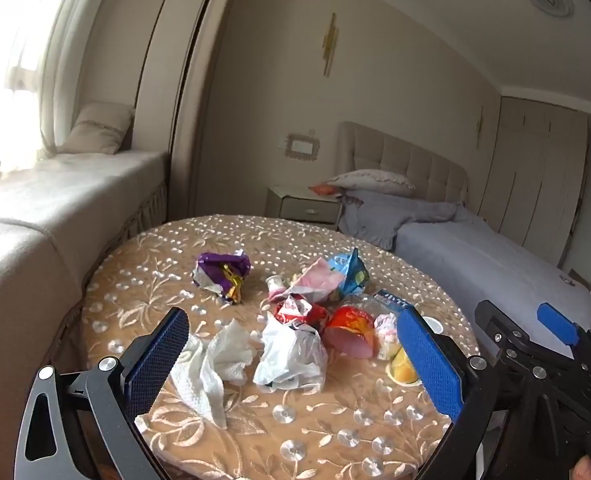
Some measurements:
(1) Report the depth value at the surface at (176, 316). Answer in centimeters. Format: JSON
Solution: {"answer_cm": 9.8}
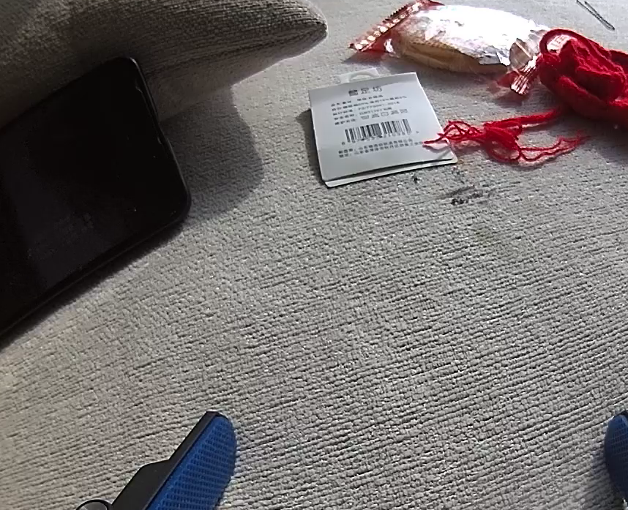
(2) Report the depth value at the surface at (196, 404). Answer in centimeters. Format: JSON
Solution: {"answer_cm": 12.6}
